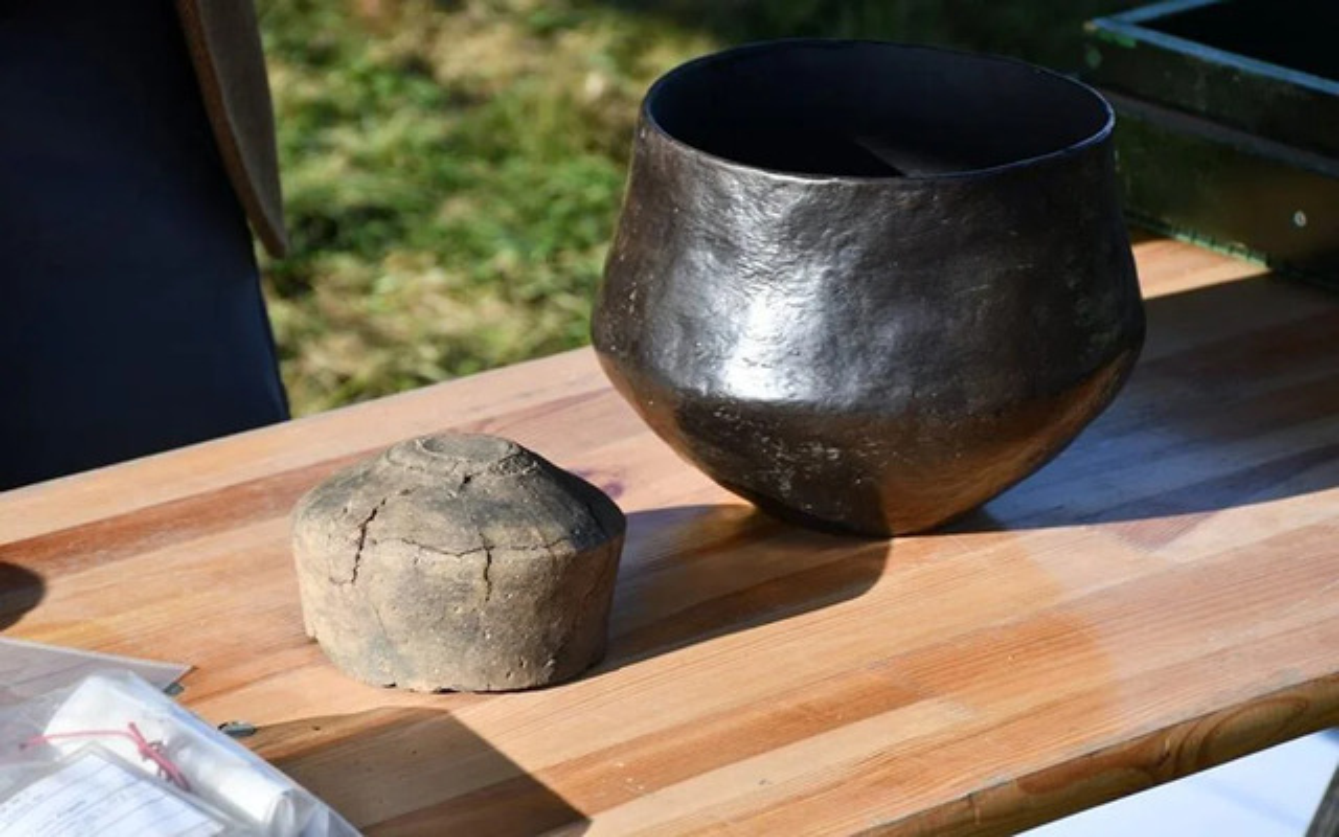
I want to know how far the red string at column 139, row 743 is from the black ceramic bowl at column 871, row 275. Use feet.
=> 1
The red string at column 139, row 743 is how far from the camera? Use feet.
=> 4
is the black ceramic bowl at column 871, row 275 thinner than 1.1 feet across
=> Yes.
